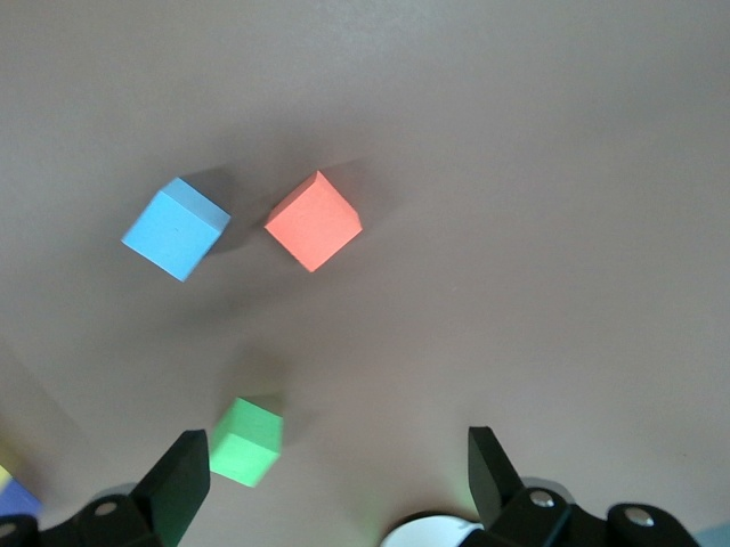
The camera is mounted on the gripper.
Q1. How far away from the viewer does the loose blue block at (173, 228) sit, in millimetres?
A1. The photo places the loose blue block at (173, 228) at a depth of 378 millimetres.

Q2. What distance is the green cube at (248, 441) from the camera at, in millimetres?
A2. In camera coordinates, the green cube at (248, 441) has a depth of 480 millimetres.

Q3. Work out how far point (376, 113) is from the camera's viewpoint. (in millimetres)
A3. The z-distance from the camera to point (376, 113) is 413 millimetres.

Q4. Please report the distance between the lens and the orange cube at (314, 220). (in millimetres)
A4. Seen from the camera, the orange cube at (314, 220) lies at a depth of 389 millimetres.

